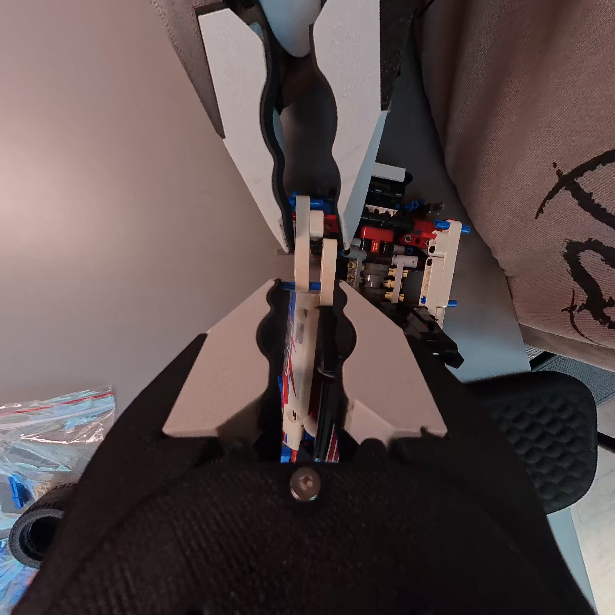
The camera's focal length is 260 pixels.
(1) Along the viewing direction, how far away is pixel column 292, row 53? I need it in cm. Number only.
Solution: 12.5
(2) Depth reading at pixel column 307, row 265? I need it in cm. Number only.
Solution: 14.6
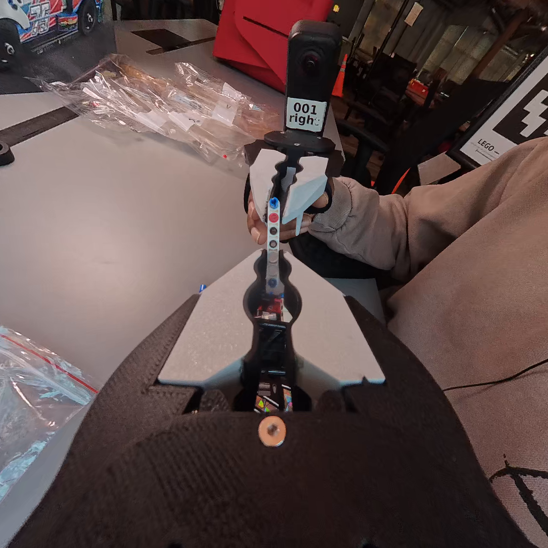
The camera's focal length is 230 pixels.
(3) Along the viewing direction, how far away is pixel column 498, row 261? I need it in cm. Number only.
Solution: 25.0
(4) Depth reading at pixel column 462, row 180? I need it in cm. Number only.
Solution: 34.8
